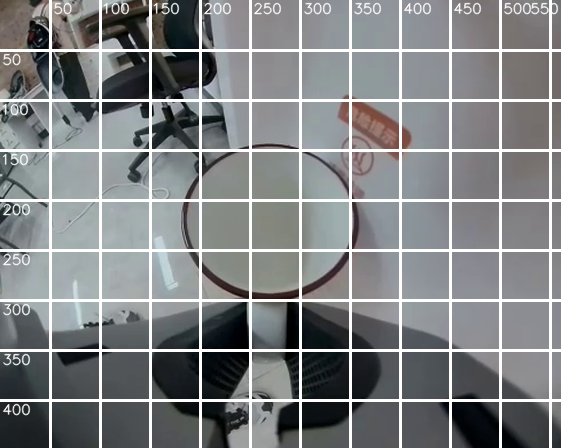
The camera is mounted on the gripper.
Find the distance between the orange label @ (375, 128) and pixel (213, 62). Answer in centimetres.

Close to 88.8 centimeters.

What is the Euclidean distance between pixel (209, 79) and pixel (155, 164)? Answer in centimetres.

55.0 centimeters or so.

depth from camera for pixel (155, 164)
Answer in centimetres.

81.8 centimeters.

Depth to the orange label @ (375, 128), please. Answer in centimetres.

Roughly 5.7 centimeters from the viewpoint.

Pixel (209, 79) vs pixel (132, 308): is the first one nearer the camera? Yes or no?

no

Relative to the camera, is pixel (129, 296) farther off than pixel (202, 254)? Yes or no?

yes

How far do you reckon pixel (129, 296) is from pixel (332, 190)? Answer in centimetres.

roughly 79.0 centimeters

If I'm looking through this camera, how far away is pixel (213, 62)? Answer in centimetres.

54.6 centimeters.

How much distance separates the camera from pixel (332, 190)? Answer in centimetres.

It's 9.7 centimeters away.

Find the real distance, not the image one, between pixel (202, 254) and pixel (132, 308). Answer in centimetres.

About 71.9 centimeters, straight-line.

